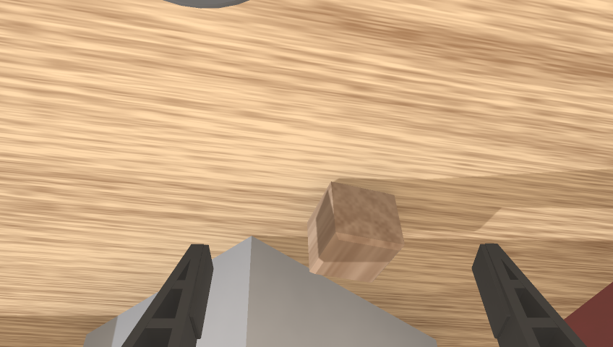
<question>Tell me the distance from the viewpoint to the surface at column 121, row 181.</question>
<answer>14.0 centimeters.</answer>
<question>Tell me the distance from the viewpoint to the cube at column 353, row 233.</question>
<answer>13.0 centimeters.</answer>
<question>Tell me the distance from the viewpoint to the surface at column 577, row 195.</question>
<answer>15.2 centimeters.</answer>
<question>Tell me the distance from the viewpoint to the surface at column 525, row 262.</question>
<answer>18.1 centimeters.</answer>
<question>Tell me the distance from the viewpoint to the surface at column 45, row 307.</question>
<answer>19.4 centimeters.</answer>
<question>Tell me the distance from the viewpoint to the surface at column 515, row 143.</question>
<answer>13.4 centimeters.</answer>
